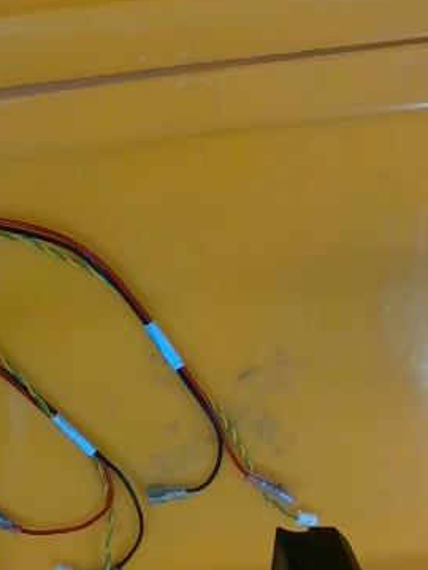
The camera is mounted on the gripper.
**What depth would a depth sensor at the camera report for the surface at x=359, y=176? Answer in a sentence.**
The distance between the camera and the surface at x=359, y=176 comes out to 217 millimetres.

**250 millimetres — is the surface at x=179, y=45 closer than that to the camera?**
yes

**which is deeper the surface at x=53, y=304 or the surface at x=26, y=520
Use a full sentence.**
Of the surface at x=53, y=304 and the surface at x=26, y=520, the one with the larger depth is the surface at x=26, y=520.

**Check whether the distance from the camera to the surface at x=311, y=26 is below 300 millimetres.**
yes

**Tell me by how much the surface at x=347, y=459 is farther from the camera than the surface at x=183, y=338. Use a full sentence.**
The difference in camera distance, the surface at x=347, y=459 minus the surface at x=183, y=338, is 37 millimetres.

